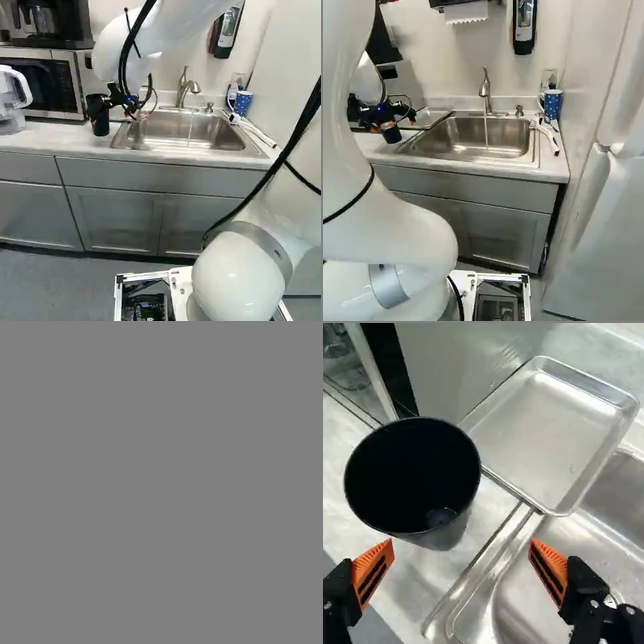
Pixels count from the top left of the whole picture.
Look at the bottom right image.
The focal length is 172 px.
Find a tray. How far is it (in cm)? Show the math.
Pixel: (546, 430)
Edge pixels: (493, 393), (603, 465)
Size in pixels = sqrt((603 - 493)**2 + (465 - 393)**2) = 131 px
Real size ~ 23.5 cm
Depth = focal length * real size / size in pixels = 172 * 23.5 / 131 = 30.9 cm
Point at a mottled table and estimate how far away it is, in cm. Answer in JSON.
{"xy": [412, 587], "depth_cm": 24.0}
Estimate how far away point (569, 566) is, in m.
0.12
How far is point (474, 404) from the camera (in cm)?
30.9
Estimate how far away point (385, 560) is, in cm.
16.5
